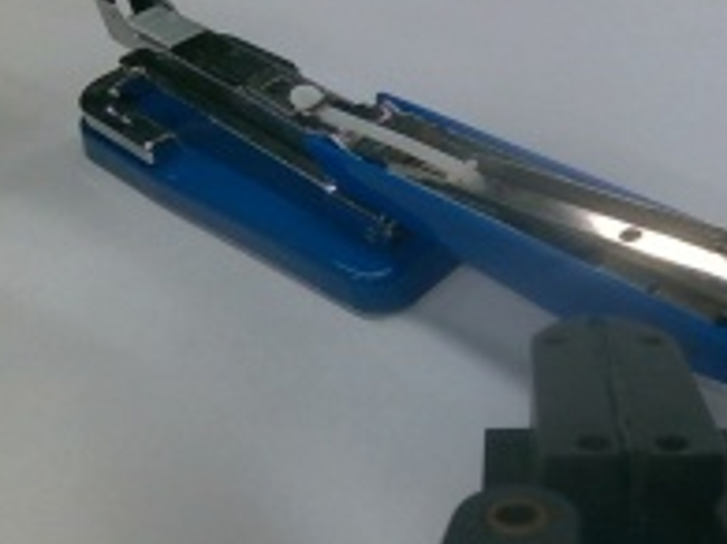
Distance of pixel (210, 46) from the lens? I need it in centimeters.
23.8

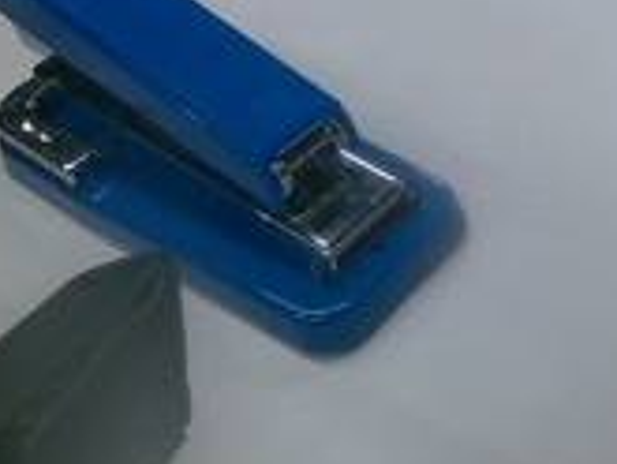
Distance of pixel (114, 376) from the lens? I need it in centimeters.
8.0

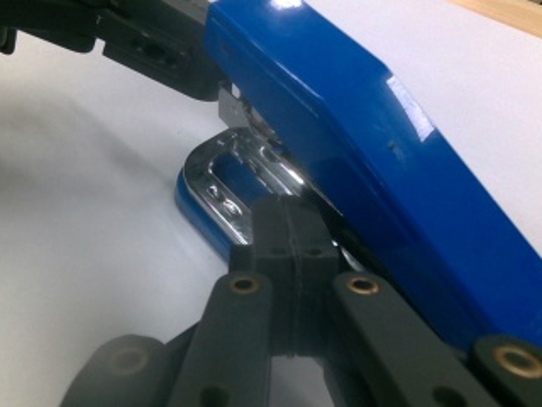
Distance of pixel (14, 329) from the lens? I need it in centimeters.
10.3

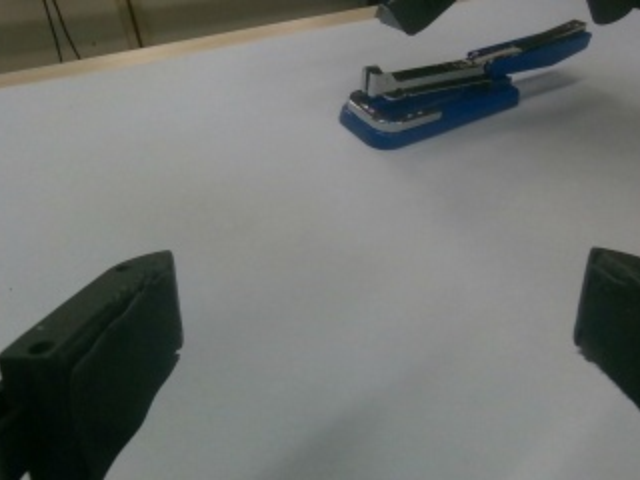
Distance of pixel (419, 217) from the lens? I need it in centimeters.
22.9

